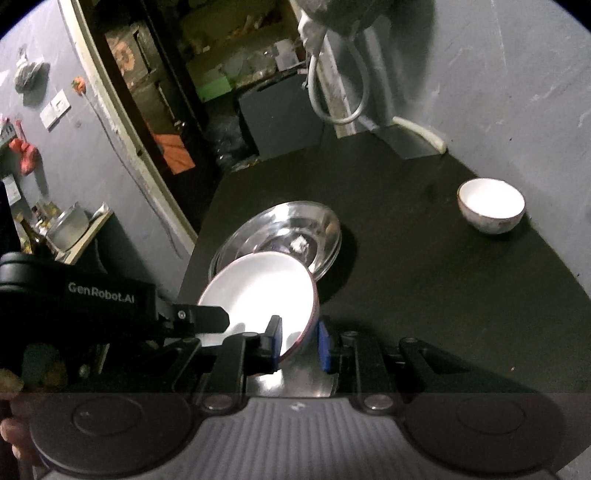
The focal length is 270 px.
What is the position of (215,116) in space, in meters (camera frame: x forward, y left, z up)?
(1.818, 0.645, 1.083)

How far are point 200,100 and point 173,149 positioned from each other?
484mm

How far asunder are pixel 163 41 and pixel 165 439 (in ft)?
6.618

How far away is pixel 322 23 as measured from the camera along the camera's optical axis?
15.11 inches

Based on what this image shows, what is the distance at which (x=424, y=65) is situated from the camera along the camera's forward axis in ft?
1.229

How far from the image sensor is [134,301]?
11.7cm

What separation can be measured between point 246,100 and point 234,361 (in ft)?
4.127

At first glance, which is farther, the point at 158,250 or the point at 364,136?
the point at 158,250

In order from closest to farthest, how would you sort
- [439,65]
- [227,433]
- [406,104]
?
[227,433]
[439,65]
[406,104]

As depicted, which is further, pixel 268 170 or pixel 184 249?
pixel 184 249

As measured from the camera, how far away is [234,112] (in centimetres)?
179.2

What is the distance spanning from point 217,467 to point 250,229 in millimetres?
360

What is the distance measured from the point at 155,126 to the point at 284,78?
0.996m

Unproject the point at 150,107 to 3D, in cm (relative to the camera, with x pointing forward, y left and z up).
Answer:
(136.4, 96.1, 96.5)

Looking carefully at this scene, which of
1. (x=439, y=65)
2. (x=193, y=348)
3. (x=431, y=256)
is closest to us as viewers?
(x=193, y=348)

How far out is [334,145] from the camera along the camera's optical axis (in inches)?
23.63

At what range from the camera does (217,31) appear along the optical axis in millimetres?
1421

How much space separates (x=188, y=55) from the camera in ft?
4.921

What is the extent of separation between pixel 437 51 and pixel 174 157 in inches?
68.16

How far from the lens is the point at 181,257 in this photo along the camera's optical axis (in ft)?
3.741

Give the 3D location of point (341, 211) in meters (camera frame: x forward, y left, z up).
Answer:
(0.398, -0.060, 0.070)

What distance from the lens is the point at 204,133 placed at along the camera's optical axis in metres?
1.672

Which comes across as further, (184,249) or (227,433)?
(184,249)
